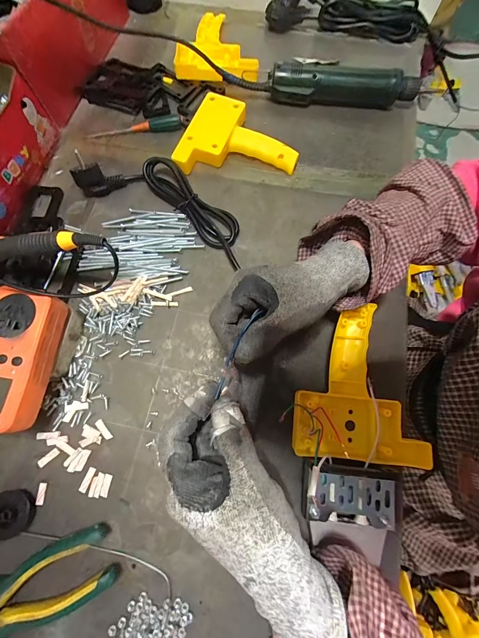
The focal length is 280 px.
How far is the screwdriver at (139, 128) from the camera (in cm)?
40.7
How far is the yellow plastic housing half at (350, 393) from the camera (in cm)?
28.5
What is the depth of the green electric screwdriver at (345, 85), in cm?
41.3
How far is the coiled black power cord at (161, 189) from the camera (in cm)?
35.1
